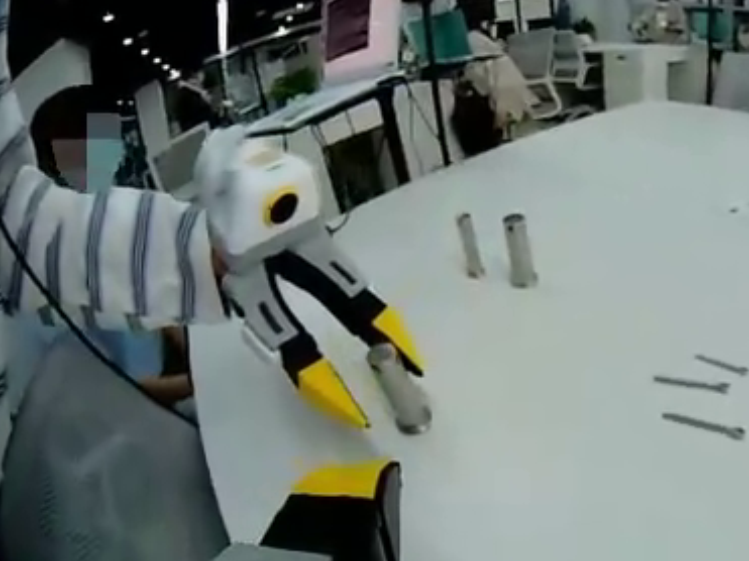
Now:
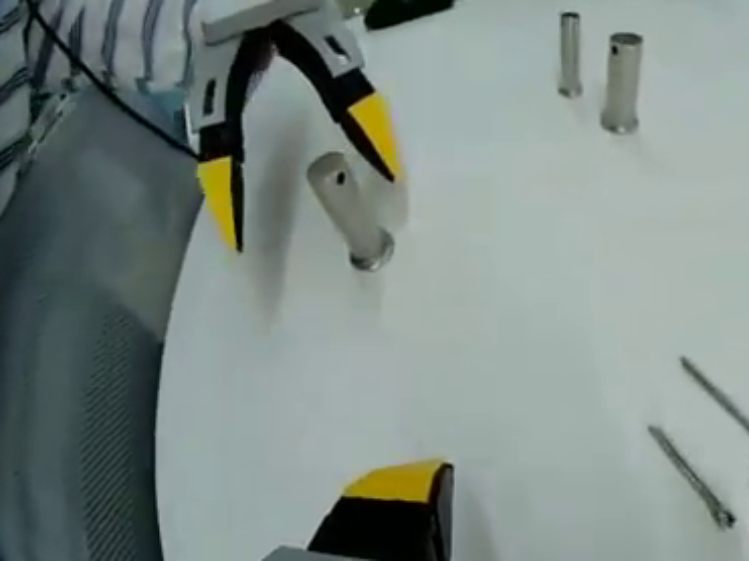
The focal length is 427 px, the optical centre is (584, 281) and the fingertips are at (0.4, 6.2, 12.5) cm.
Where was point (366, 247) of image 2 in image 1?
[416, 416]
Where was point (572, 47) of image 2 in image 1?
[471, 239]
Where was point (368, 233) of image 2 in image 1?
[415, 406]
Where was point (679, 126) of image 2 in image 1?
[568, 263]
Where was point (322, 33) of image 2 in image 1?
[326, 259]
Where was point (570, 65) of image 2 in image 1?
[472, 253]
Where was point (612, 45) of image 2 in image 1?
[507, 226]
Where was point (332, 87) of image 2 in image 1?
[349, 306]
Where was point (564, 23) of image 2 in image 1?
[461, 223]
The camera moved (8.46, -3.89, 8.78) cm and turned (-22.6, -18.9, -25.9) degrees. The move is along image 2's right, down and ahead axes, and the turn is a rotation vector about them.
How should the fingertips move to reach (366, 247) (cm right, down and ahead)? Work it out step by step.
Match in image 1: (416, 416)
Lens distortion: large, but it mostly cancels out here
Without the rotation = (416, 416) rotated by (22.6, 18.9, 25.9) degrees = (562, 195)
Parallax in x = 562 - 366 = 196 px
Pixels from centre = 562 - 584 = -22 px
Depth = (focal length * move right - pixels from centre * move ahead) / parallax = (427 * 8.46 - (-22) * 8.78) / 196 = (3612.42 - (-193.16)) / 196 = 3805.58 / 196 = 19.4 cm
Right of the camera ~ -11.0 cm
Down from the camera ~ -1.7 cm
Offset = (right, down, depth) - fingertips = (-11.0, -1.7, 19.4) - (0.4, 6.2, 12.5) = (-11.4, -7.9, 6.9) cm
Would the fingertips close on that exact spot? no
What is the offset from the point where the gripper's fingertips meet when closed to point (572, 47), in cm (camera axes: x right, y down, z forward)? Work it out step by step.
Match in image 1: (471, 239)
Lens distortion: large, but it mostly cancels out here
Without the rotation = (471, 239) rotated by (22.6, 18.9, 25.9) degrees = (680, 40)
Parallax in x = 680 - 572 = 108 px
Pixels from centre = 680 - 584 = 96 px
Depth = (focal length * move right - pixels from centre * move ahead) / parallax = (427 * 8.46 - 96 * 8.78) / 108 = (3612.42 - 842.88) / 108 = 2769.54 / 108 = 25.6 cm
Right of the camera ~ -0.8 cm
Down from the camera ~ -15.7 cm
Offset = (right, down, depth) - fingertips = (-0.8, -15.7, 25.6) - (0.4, 6.2, 12.5) = (-1.2, -21.9, 13.1) cm
Would the fingertips close on that exact spot? no
